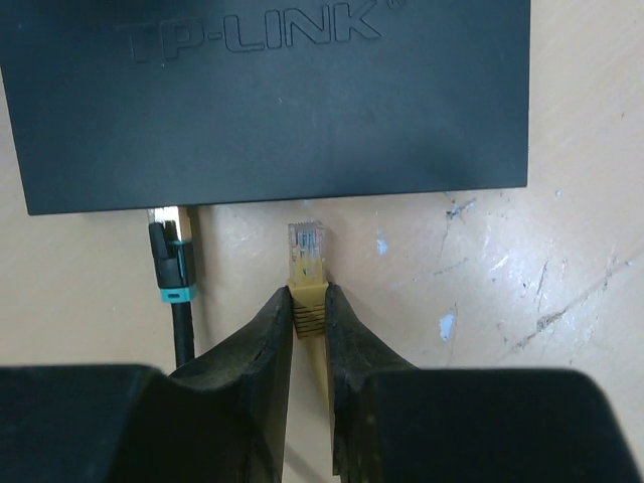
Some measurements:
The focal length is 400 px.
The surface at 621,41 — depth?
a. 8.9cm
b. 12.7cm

b. 12.7cm

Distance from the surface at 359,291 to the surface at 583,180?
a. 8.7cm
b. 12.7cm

a. 8.7cm

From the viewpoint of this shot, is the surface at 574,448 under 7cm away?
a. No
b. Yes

b. Yes

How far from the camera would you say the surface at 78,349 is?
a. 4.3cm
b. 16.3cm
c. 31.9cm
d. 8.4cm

b. 16.3cm

